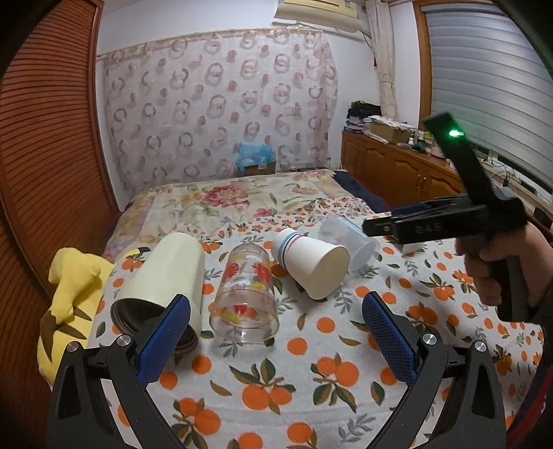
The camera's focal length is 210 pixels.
The span of the white paper cup at (x=317, y=264) from edge to edge is 5 centimeters.
From the viewpoint of this photo, the floral bedspread at (x=238, y=200) is 112 centimeters away.
The camera sees the white paper cup at (x=317, y=264) at a depth of 22 centimeters.
At full length, the white paper cup at (x=317, y=264) measures close to 10 centimeters.
